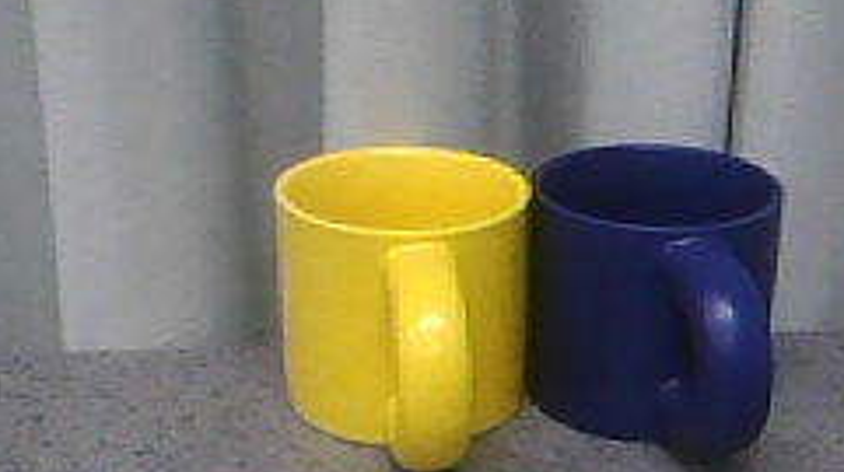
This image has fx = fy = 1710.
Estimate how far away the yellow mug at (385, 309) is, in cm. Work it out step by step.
Physical size ≈ 8.4 cm
Edges: (281, 309), (523, 309)
Apparent size = 523 - 281 = 242 px
Distance from the camera = focal length * physical size / apparent size = 1710 * 8.4 / 242 = 59.4 cm
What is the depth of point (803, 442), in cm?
60.9
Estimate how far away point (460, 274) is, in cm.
56.9
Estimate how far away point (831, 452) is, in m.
0.601
